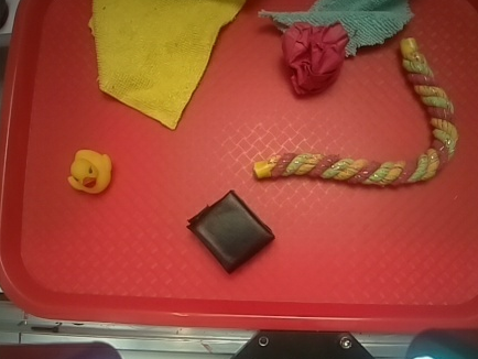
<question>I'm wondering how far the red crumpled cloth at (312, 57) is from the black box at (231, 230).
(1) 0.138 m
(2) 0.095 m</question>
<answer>1</answer>
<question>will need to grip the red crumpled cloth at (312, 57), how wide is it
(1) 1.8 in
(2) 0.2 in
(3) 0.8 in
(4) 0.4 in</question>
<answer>1</answer>
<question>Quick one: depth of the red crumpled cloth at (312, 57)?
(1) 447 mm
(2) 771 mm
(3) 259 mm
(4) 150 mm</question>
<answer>3</answer>
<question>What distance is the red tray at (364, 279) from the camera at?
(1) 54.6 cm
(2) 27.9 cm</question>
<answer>2</answer>
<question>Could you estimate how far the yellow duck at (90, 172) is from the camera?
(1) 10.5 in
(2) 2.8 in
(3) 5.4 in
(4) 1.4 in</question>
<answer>1</answer>
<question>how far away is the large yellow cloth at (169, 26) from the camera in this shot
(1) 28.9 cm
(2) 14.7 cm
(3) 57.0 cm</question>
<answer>1</answer>
